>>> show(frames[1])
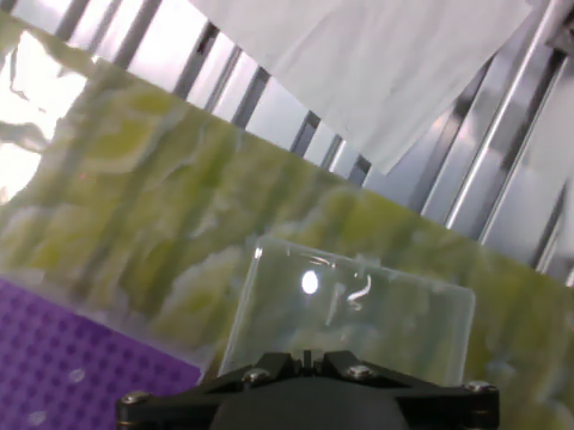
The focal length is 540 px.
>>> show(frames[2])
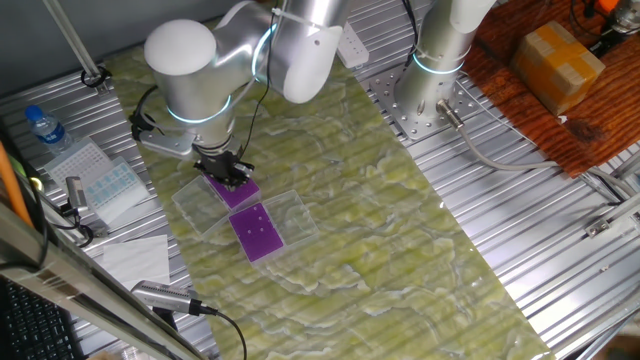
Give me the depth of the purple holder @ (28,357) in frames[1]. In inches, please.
11.1

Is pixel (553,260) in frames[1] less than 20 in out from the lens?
Yep.

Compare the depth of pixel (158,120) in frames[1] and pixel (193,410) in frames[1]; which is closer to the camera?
pixel (193,410) in frames[1]

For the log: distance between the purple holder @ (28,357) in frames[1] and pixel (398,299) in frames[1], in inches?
7.9

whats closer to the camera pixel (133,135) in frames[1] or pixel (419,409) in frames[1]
pixel (419,409) in frames[1]

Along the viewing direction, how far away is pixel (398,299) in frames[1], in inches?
12.6

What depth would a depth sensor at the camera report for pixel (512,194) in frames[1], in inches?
12.7

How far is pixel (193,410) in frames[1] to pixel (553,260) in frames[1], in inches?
10.8

